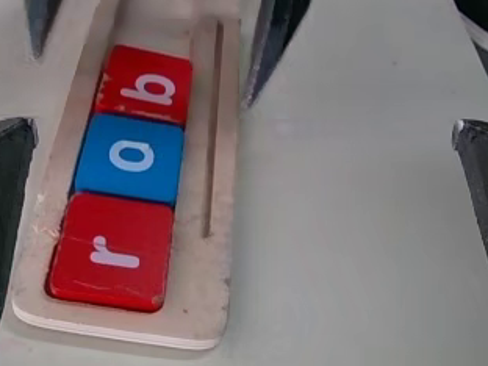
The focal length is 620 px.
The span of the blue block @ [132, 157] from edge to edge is 3.2 centimetres.
